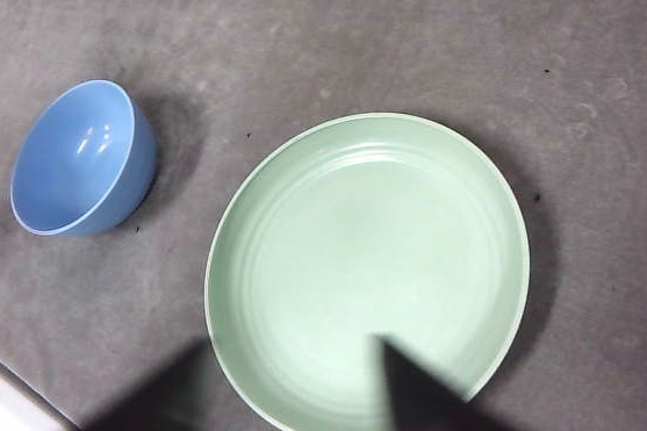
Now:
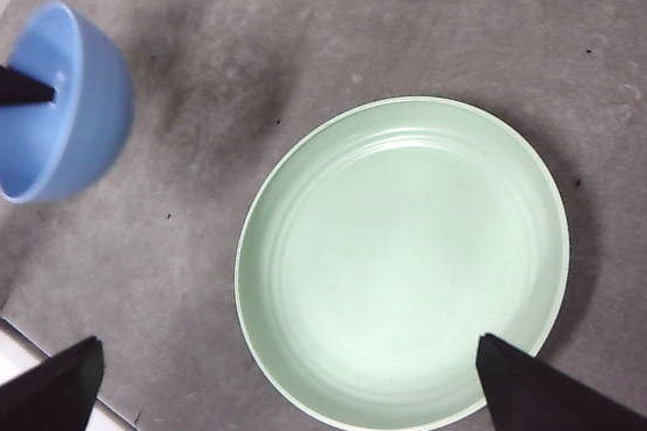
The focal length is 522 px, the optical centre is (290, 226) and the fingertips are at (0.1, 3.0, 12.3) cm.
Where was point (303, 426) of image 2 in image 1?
out of view
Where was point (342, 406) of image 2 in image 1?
[311, 418]
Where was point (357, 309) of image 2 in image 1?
[325, 320]
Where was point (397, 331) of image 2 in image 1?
[365, 342]
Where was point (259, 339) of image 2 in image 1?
[229, 352]
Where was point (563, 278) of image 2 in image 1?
[524, 290]
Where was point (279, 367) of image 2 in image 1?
[248, 380]
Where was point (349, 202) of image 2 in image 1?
[318, 215]
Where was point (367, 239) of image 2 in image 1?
[335, 251]
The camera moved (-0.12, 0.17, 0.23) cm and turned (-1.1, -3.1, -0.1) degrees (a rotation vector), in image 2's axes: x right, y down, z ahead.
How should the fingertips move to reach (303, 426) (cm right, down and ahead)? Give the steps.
In image 1: out of view, so can't triangulate
Depth by eye ~ 32.3 cm
Right of the camera = (x - centre x) * depth / focal length = (303 - 290) * 32.3 / 522 = 0.8 cm
Down from the camera = (y - centre y) * depth / focal length = (426 - 226) * 32.3 / 522 = 12.4 cm
Offset = (right, down, depth) - fingertips = (0.8, 12.4, 32.3) - (0.1, 3.0, 12.3) = (0.7, 9.4, 20.0) cm
Would closing now pinch that exact spot? no
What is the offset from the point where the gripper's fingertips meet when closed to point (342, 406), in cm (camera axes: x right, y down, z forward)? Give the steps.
In image 1: (311, 418)
Lens distortion: small
Without the rotation = (311, 418) rotated by (1.1, 3.1, 0.1) degrees = (339, 407)
Shift in x = 339 - 342 = -3 px, too small to triangulate
Depth by eye ~ 29.5 cm
Right of the camera = (x - centre x) * depth / focal length = (342 - 290) * 29.5 / 522 = 2.9 cm
Down from the camera = (y - centre y) * depth / focal length = (406 - 226) * 29.5 / 522 = 10.2 cm
Offset = (right, down, depth) - fingertips = (2.9, 10.2, 29.5) - (0.1, 3.0, 12.3) = (2.8, 7.2, 17.2) cm
Would closing now pinch that exact spot? no
